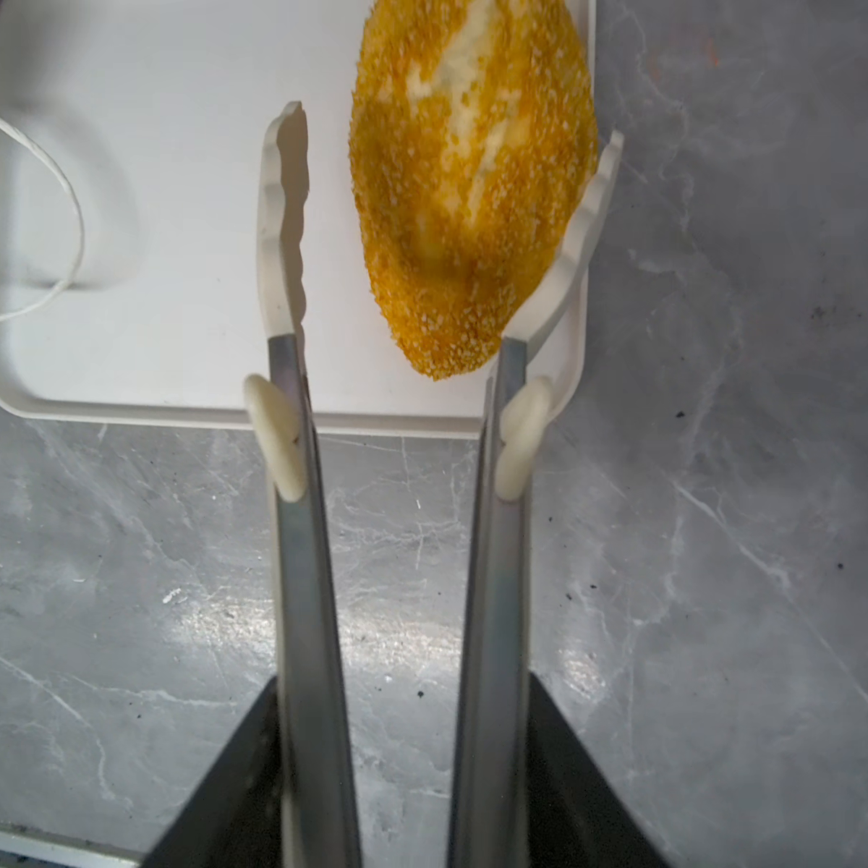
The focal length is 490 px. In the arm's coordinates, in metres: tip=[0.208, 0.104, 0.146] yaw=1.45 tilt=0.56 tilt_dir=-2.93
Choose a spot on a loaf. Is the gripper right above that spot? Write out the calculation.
Loaf: at (470, 189)
Where the gripper would land: (395, 697)
Offset right in the image: about 0.012 m
Offset up in the image: about 0.130 m
Image right, in the arm's axes = (cos(yaw), sin(yaw)) = (cos(1.45), sin(1.45)) = (0.121, 0.993)
Image up, in the arm's axes = (-sin(yaw), cos(yaw)) = (-0.993, 0.121)
Move = offset right * image right + offset up * image up = 0.012 * (0.121, 0.993) + 0.130 * (-0.993, 0.121) = (-0.128, 0.028) m
New position = tip + move = (0.208, 0.104) + (-0.128, 0.028) = (0.080, 0.132) m
Distance to move = sqrt((-0.128)^2 + 0.028^2) = 0.131 m
Lined up (within 0.02 m)? 0.131 >= 0.02, so no
